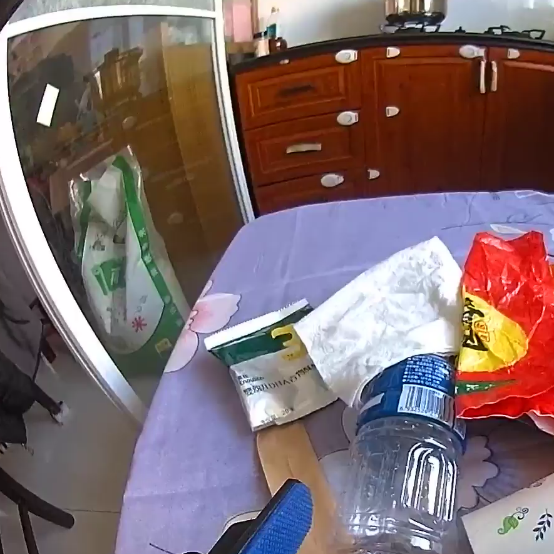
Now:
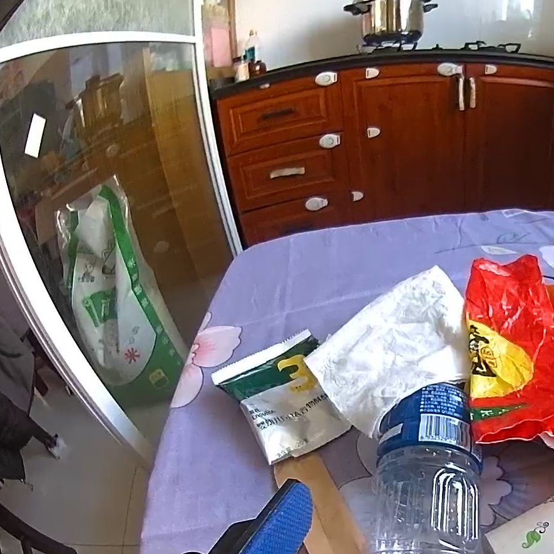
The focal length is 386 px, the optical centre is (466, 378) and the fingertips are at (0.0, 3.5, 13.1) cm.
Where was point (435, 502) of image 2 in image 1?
[407, 478]
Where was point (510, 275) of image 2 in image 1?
[513, 250]
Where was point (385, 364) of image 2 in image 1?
[374, 333]
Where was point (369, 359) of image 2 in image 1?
[359, 328]
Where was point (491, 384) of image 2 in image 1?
[481, 358]
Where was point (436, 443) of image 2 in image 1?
[416, 415]
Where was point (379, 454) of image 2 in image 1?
[358, 424]
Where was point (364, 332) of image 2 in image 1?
[356, 300]
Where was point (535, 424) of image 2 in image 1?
[522, 401]
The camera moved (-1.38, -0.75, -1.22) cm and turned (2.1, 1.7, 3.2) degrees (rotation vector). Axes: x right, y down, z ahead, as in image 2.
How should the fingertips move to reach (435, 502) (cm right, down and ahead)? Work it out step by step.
Match in image 1: (407, 478)
Lens distortion: small
Corrected for the turn = (407, 478) rotated by (-2.1, -1.7, -3.2) degrees = (401, 497)
Parallax in x = 401 - 435 = -34 px
Pixels from centre = 401 - 466 = -65 px
Depth = (focal length × move right - pixels from centre × move ahead) / parallax = (386 × (-1.38) - (-65) × (-1.22)) / (-34) = (-532.68 - 79.3) / (-34) = -611.98 / (-34) = 18.0 cm
Right of the camera ≈ -1.5 cm
Down from the camera ≈ 6.0 cm
From the fingertips = (right, down, depth) - fingertips = (-1.5, 6.0, 18.0) - (0.0, 3.5, 13.1) = (-1.5, 2.5, 4.9) cm
Between the fingers? no
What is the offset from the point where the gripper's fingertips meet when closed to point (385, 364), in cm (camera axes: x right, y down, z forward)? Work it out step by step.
Match in image 1: (374, 333)
Lens distortion: small
Corrected for the turn = (374, 333) rotated by (-2.1, -1.7, -3.2) degrees = (360, 353)
Parallax in x = 360 - 385 = -25 px
Pixels from centre = 360 - 466 = -106 px
Depth = (focal length × move right - pixels from centre × move ahead) / parallax = (386 × (-1.38) - (-106) × (-1.22)) / (-25) = (-532.68 - 129.32) / (-25) = -662 / (-25) = 26.5 cm
Right of the camera = (x - centre x) × depth / focal length = (385 - 466) × 26.5 / 386 = -5.6 cm
Down from the camera = (y - centre y) × depth / focal length = (364 - 378) × 26.5 / 386 = -1.0 cm
From the fingertips = (right, down, depth) - fingertips = (-5.6, -1.0, 26.5) - (0.0, 3.5, 13.1) = (-5.6, -4.5, 13.4) cm
Between the fingers? no
